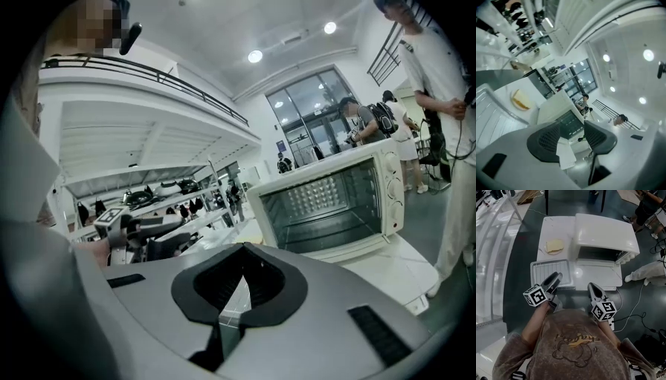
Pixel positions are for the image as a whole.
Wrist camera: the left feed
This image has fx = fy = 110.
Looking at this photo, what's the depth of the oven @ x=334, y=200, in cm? 41.3 centimeters.
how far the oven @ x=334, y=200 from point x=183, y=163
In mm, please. 1573 millimeters.
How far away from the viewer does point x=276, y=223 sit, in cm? 35.3 centimeters.
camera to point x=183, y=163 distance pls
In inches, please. 53.4 inches.
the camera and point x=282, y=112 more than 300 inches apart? No.
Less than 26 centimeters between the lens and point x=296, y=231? No.
